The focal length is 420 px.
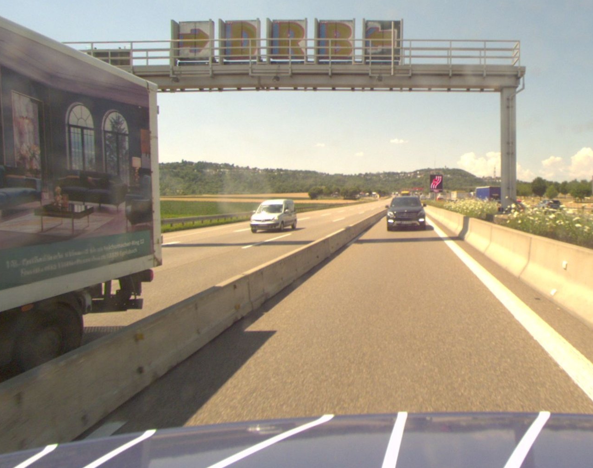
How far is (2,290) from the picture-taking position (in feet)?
12.8

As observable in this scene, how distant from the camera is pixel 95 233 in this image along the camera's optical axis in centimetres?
481

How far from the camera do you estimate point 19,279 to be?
402 centimetres

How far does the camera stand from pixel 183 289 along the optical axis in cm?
935

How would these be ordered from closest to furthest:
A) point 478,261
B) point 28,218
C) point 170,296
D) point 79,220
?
point 28,218 → point 79,220 → point 170,296 → point 478,261

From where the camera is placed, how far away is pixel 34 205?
411 cm

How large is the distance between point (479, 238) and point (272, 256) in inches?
252

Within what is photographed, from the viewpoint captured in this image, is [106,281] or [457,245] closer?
[106,281]

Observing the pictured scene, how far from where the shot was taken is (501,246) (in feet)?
29.5

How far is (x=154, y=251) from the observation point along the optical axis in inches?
226

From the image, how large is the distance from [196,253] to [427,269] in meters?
8.68

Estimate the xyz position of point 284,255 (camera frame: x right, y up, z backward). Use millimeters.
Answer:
(-143, -662, -13910)

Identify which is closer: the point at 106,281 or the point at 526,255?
the point at 106,281

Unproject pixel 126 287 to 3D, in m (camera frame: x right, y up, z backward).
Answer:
(-1.70, -0.56, -5.25)

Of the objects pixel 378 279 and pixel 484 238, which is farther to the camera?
pixel 484 238

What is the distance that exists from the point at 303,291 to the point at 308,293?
260mm

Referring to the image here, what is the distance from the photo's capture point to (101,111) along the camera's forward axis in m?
4.84

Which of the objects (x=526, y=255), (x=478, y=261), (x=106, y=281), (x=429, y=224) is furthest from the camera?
(x=429, y=224)

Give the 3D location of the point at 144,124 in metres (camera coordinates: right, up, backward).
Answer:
(-1.66, 1.31, -5.50)

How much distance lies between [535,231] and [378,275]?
3.79 metres

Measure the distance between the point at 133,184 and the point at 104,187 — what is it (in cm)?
45

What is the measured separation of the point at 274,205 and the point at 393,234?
25.5 feet

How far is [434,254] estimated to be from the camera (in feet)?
39.2
